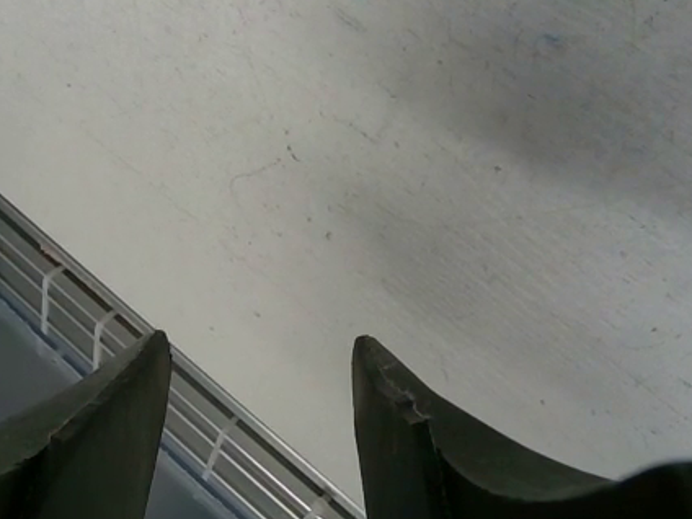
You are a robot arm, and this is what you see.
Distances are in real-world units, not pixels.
How far off is pixel column 291, row 408 from pixel column 630, row 284?

approx. 176 mm

Less than 400 mm from the camera: is that where pixel column 291, row 408 is?

yep

Along the viewing direction, how far away is pixel column 106, row 302?

approx. 363 mm

Estimate the camera's range to pixel column 496, row 368.

approx. 231 mm

Compute the depth difference, pixel column 286, row 204 minus pixel column 630, row 284.

approx. 54 mm

Tell me the distance between the camera and pixel column 288, row 235.

approx. 254 mm

Find the distance between pixel column 645, row 4 and the camera.

approx. 155 mm

What distance separates pixel column 286, row 204 from pixel column 496, row 368?

approx. 98 mm

